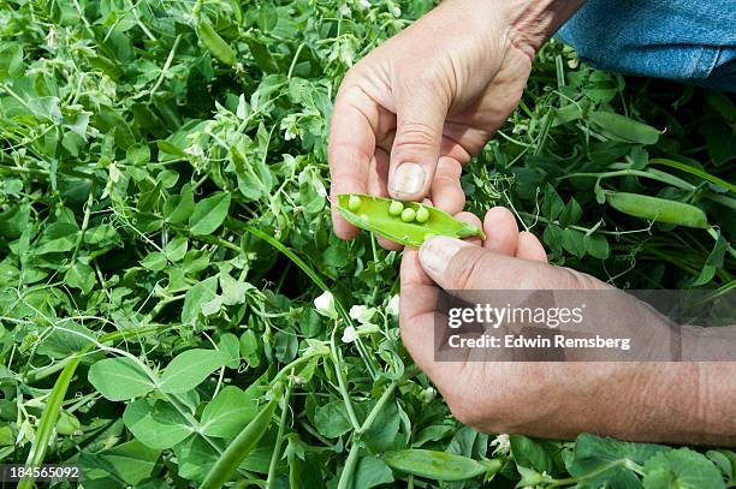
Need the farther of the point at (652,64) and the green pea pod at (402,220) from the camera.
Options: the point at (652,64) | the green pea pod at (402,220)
the point at (652,64)
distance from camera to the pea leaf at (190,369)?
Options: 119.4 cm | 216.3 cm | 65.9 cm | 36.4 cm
65.9 cm
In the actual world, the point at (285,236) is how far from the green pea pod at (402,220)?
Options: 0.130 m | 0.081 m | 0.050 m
0.081 m
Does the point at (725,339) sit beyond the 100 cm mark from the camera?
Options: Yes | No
No
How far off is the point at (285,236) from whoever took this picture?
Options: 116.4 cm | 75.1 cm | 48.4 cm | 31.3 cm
75.1 cm
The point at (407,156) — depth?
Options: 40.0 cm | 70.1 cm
70.1 cm
